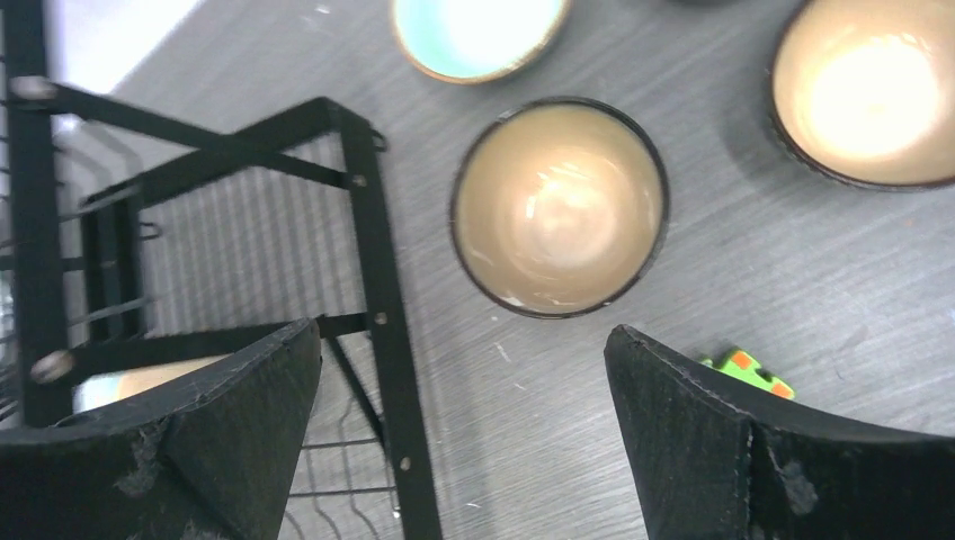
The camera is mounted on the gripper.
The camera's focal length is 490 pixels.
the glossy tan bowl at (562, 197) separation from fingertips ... 19 cm
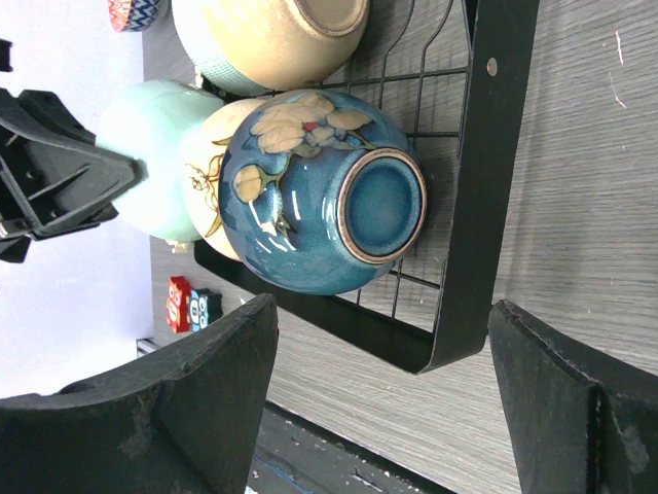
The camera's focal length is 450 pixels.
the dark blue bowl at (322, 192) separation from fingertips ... 8 cm
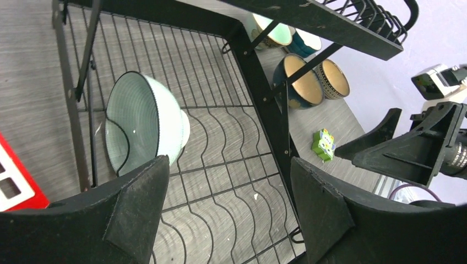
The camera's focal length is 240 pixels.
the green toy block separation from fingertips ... 42 cm
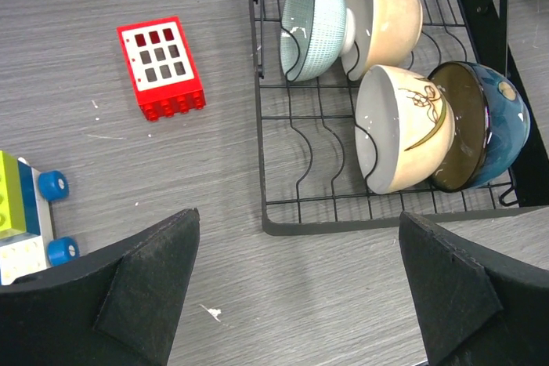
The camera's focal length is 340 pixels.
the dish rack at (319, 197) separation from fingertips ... 19 cm
